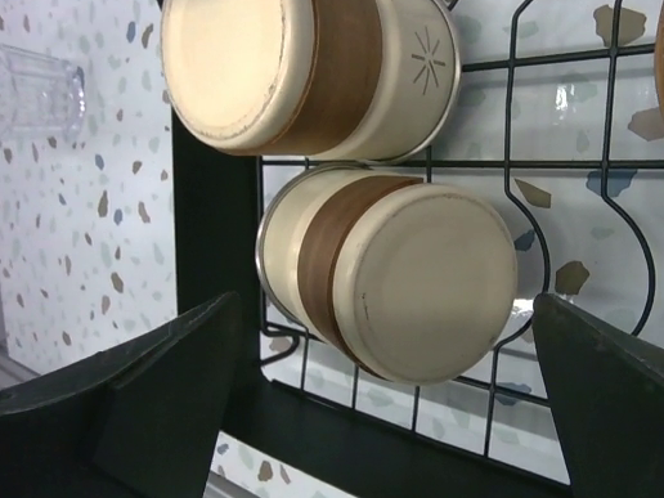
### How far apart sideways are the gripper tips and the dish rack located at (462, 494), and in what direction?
0.03 metres to the right

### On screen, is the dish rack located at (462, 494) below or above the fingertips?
below

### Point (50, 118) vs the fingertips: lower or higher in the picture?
higher

